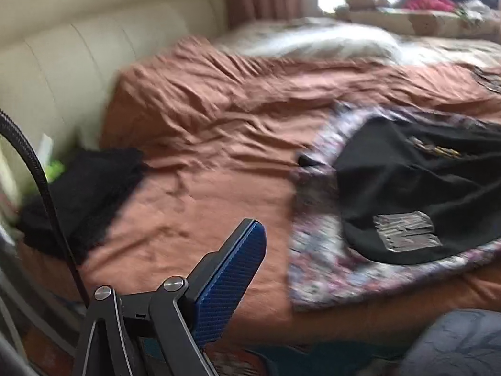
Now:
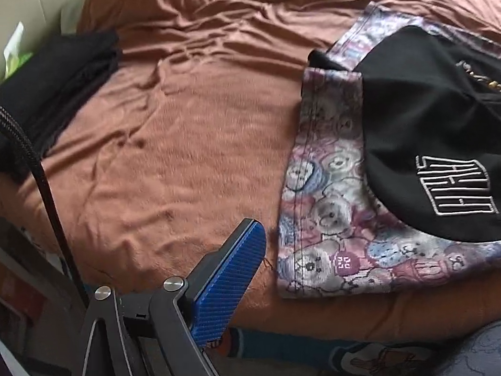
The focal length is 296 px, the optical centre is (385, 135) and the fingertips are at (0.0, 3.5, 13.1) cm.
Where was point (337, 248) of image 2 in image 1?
[328, 280]
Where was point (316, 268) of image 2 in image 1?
[315, 292]
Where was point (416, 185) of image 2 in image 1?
[376, 235]
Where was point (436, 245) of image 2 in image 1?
[392, 270]
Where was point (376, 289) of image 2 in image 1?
[354, 299]
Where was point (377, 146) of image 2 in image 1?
[349, 216]
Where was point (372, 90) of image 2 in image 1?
[343, 178]
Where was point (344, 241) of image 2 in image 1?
[332, 275]
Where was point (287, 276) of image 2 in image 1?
[298, 297]
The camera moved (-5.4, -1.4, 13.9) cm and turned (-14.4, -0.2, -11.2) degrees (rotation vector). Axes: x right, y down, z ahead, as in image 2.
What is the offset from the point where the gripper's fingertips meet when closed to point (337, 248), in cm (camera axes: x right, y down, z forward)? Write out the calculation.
Match in image 1: (328, 280)
Lens distortion: too large to triangulate
Estimated depth ~ 21.1 cm
Right of the camera ~ -3.7 cm
Down from the camera ~ 8.5 cm
From the fingertips = (right, down, depth) - fingertips = (-3.7, 8.5, 21.1) - (0.0, 3.5, 13.1) = (-3.7, 5.0, 8.0) cm
If I closed now, would that point be between the fingertips? no
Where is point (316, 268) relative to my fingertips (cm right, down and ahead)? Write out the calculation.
Match in image 1: (315, 292)
Lens distortion: too large to triangulate
Estimated depth ~ 19.2 cm
Right of the camera ~ -4.9 cm
Down from the camera ~ 9.5 cm
From the fingertips = (right, down, depth) - fingertips = (-4.9, 9.5, 19.2) - (0.0, 3.5, 13.1) = (-4.9, 6.0, 6.1) cm
If I closed now, would that point be between the fingertips? no
